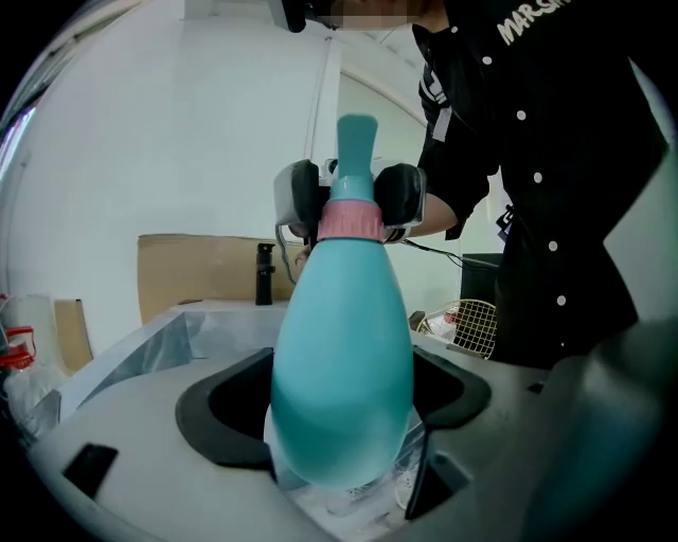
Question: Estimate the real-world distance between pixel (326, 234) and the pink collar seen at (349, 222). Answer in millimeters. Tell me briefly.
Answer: They're about 12 mm apart.

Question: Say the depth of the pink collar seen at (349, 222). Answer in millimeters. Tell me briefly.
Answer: The pink collar seen at (349, 222) sits about 70 mm away.

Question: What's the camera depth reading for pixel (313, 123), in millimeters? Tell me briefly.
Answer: The camera is 577 mm from pixel (313, 123).

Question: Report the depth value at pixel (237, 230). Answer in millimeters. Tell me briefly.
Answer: About 485 mm.

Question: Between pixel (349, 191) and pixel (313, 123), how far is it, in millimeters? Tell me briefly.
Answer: Somewhere around 817 mm.

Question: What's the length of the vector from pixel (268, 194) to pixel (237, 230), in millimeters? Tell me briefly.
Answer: It's about 172 mm.

